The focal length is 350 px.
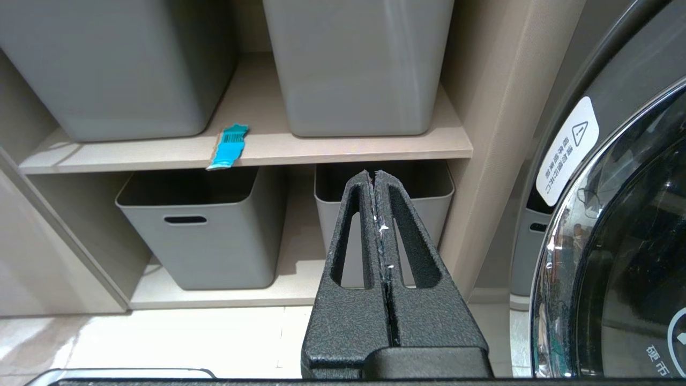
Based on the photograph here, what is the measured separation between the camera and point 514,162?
18.95 inches

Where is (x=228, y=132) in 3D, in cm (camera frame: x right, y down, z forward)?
(-19.2, -10.2, 57.8)

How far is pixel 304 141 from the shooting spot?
0.569 metres

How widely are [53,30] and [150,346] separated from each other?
648mm

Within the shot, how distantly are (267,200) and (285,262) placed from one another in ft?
0.656

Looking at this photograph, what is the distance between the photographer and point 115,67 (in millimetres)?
489

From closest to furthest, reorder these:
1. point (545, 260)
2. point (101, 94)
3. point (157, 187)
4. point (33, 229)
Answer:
point (545, 260) → point (101, 94) → point (33, 229) → point (157, 187)

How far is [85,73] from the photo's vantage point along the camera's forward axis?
1.618ft

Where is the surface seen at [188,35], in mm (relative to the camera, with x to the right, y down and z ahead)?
(-235, -241, 524)

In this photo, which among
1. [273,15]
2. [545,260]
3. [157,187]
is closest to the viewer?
[545,260]

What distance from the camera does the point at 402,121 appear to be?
540 mm

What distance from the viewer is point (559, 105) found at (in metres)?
0.322

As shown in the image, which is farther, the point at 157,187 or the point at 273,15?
the point at 157,187

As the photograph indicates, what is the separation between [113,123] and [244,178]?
0.356 metres

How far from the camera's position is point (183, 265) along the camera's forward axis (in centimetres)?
75.4

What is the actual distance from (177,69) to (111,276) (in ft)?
1.652

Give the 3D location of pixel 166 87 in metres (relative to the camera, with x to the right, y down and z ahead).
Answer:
(-0.264, -0.159, 0.515)

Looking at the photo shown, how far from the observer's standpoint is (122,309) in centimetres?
80.6

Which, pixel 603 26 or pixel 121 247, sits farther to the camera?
pixel 121 247

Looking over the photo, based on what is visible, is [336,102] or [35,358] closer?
[336,102]

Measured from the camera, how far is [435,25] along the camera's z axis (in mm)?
436

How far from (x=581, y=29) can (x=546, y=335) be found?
0.292m

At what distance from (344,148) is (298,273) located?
0.426 metres
